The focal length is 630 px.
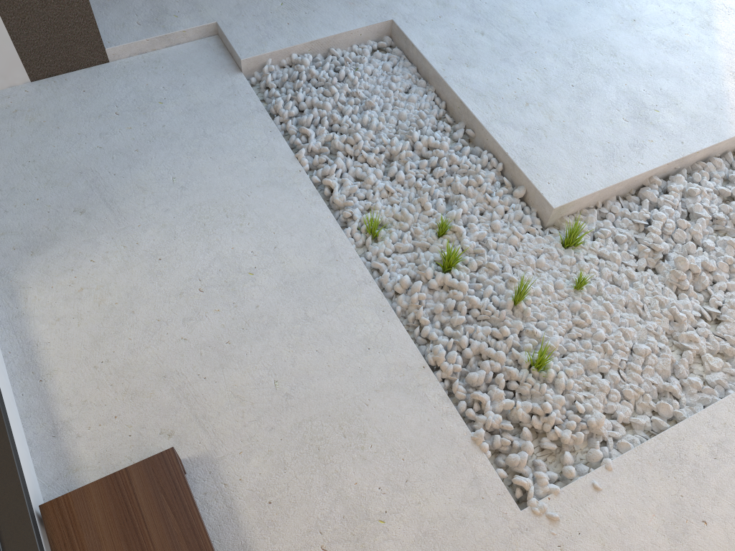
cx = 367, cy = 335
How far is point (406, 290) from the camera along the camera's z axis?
216cm

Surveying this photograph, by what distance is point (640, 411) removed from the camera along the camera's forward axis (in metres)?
1.98

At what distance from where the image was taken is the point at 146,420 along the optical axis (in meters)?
1.82

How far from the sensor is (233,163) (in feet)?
7.72

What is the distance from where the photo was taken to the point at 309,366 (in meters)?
1.95

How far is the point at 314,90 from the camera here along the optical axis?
257 centimetres

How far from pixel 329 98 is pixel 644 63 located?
137cm

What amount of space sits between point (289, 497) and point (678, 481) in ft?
3.67

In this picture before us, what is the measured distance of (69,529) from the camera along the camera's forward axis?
5.13 feet

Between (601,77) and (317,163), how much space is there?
127cm

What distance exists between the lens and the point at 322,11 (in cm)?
276

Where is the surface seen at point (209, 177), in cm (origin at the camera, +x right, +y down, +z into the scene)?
(-58, -58, 231)

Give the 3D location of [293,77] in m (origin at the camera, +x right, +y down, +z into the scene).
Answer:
(-0.31, -1.07, 2.63)

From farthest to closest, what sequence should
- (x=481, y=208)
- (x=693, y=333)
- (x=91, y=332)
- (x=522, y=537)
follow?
(x=481, y=208) → (x=693, y=333) → (x=91, y=332) → (x=522, y=537)

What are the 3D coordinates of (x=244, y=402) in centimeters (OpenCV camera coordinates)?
(-36, 20, 187)

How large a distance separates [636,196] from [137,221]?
1869 mm

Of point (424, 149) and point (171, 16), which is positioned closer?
point (424, 149)

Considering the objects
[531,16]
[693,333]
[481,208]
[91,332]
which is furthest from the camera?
[531,16]

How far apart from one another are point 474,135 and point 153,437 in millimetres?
1666

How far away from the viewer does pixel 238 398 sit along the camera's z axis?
188cm

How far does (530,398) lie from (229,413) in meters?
0.92

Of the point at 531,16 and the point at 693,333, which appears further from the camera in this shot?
the point at 531,16
